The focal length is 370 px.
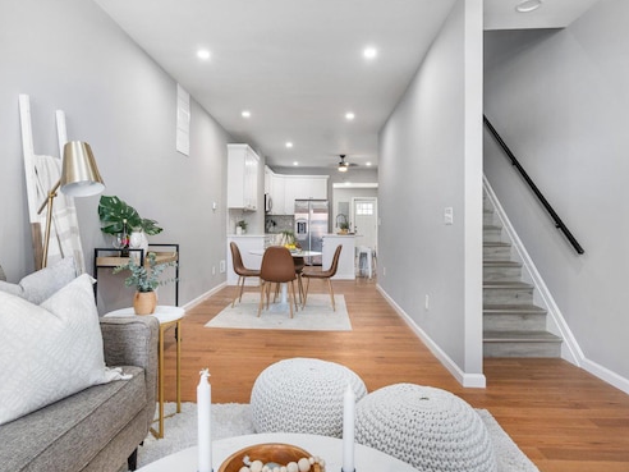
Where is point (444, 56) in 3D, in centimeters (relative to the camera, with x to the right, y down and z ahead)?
(106, -146, 304)

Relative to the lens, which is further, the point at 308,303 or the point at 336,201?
the point at 336,201

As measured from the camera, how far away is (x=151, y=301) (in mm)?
1947

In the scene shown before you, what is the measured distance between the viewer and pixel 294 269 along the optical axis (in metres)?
4.47

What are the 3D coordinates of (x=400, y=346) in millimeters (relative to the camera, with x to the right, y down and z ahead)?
(790, 1007, 3341)

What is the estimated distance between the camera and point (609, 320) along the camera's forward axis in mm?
2593

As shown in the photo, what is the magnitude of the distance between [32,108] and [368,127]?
4.82 metres

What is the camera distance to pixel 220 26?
10.2 ft

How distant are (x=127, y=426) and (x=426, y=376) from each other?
1995 mm

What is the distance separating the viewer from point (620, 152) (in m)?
2.52

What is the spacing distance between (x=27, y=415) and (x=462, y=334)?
2393mm

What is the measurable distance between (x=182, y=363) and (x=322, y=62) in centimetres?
312

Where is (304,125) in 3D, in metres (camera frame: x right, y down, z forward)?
(-0.16, -1.79, 6.04)

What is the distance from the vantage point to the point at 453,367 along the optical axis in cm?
267

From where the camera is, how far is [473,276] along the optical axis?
8.19ft

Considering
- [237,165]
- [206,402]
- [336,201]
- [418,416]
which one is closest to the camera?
[206,402]

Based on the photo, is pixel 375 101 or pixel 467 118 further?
pixel 375 101

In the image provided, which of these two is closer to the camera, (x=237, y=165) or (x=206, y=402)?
(x=206, y=402)

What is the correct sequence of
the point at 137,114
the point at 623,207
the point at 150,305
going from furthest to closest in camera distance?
the point at 137,114 → the point at 623,207 → the point at 150,305

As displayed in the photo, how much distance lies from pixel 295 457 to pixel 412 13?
325 centimetres

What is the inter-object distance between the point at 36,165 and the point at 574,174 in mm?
3788

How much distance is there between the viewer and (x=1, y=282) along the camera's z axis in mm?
1376

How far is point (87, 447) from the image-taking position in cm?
109
